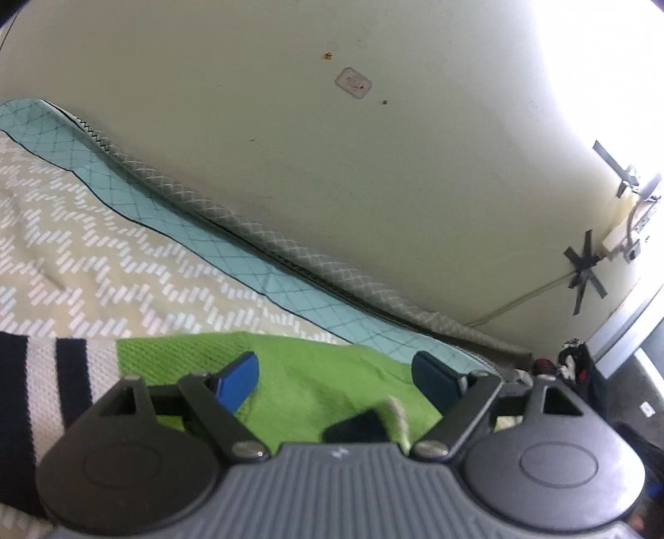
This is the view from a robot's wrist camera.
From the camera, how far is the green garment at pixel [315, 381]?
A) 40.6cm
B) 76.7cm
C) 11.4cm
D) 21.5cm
D

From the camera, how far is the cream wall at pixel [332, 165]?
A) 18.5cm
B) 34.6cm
B

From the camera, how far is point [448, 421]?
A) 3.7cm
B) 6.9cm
B

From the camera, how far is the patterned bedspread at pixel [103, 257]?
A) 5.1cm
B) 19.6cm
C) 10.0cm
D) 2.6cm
B

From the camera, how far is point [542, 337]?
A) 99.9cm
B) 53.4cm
B

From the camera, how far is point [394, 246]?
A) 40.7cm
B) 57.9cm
A

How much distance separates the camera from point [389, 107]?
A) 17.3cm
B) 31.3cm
B

